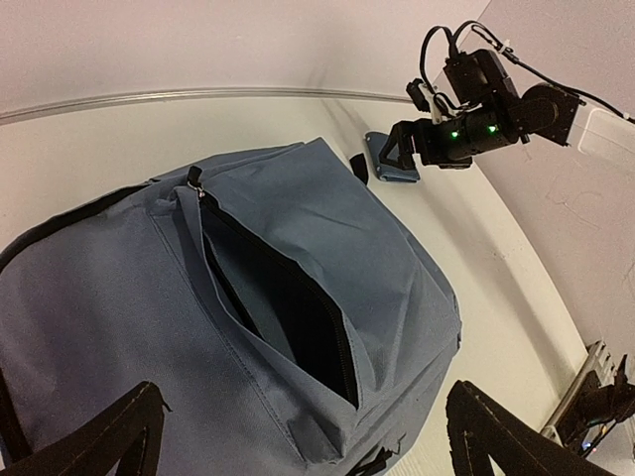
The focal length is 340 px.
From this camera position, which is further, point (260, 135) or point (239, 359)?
point (260, 135)

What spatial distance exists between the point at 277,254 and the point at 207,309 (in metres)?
0.060

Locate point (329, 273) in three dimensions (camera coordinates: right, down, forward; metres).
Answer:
(0.016, 0.031, 0.254)

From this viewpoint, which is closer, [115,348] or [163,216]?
[115,348]

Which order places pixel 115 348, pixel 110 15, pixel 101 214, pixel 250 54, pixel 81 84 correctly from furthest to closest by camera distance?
pixel 250 54, pixel 81 84, pixel 110 15, pixel 101 214, pixel 115 348

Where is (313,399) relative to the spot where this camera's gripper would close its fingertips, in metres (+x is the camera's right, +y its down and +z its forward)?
(0.002, 0.048, 0.091)

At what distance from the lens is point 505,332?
0.457 m

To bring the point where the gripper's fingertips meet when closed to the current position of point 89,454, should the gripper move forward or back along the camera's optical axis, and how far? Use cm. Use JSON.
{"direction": "back", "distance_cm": 4.2}

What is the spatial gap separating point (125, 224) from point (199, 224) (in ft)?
0.237

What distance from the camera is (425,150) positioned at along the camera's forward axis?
1.395ft

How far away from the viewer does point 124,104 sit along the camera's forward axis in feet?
1.491

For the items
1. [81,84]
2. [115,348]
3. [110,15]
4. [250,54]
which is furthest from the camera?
[250,54]

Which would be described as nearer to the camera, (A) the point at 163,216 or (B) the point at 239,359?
(B) the point at 239,359

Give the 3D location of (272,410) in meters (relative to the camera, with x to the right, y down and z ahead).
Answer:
(-0.023, 0.110, 0.189)

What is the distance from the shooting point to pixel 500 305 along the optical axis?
0.485 meters

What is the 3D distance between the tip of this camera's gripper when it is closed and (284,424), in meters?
0.116

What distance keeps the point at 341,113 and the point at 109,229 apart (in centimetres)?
49.0

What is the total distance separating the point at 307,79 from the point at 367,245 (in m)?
0.479

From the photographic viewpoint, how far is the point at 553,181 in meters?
0.578

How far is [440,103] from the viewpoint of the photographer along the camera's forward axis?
431 mm

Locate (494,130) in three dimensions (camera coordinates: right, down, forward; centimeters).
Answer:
(21.8, -11.9, 34.4)

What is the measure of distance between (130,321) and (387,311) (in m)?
0.187

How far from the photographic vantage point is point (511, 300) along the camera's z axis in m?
0.502

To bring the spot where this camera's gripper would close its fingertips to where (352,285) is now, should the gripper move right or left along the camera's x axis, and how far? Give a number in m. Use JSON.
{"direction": "right", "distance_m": 0.033}

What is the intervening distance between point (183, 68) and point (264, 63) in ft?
0.484

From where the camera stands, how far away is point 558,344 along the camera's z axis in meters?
0.490

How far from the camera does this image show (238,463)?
0.175 m
